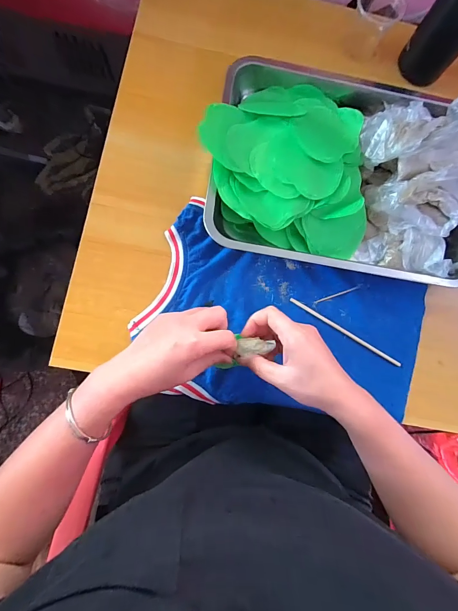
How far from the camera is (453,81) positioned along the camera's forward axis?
0.597 metres

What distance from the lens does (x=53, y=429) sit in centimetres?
28.8

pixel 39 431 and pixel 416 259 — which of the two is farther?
pixel 416 259

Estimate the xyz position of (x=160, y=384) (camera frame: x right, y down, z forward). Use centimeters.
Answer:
(-6.5, 7.4, 29.9)

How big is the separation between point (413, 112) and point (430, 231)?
161 millimetres

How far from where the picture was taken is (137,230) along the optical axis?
0.417m

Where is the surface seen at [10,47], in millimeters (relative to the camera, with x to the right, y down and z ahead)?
(-605, -717, 867)

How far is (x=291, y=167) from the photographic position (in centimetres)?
37.0

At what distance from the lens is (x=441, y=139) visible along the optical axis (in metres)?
0.371

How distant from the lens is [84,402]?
290 millimetres

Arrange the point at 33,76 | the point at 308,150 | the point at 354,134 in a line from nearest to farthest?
1. the point at 308,150
2. the point at 354,134
3. the point at 33,76

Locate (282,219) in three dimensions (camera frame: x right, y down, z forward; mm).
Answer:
(64, -104, 367)

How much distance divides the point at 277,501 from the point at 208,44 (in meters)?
0.723

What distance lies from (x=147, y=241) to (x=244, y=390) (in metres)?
0.232

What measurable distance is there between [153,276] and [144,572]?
308mm

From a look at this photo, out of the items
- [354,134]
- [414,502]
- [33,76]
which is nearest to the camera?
[414,502]

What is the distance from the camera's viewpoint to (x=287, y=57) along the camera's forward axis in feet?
1.914

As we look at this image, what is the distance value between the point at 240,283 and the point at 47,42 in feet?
3.418

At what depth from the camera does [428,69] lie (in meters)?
0.461

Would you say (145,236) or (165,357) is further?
(145,236)

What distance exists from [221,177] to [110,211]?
154 mm

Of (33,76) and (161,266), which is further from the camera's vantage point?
(33,76)

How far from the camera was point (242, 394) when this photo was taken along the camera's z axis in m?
0.389
